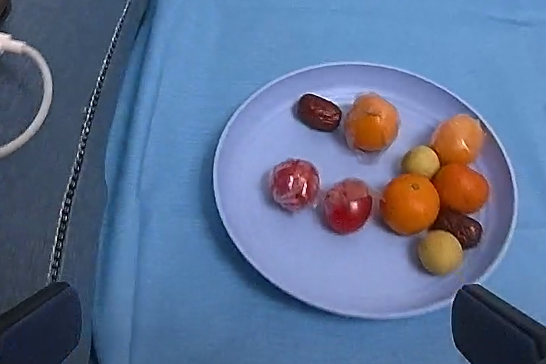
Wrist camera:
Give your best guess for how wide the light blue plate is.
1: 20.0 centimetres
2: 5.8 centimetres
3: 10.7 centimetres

1

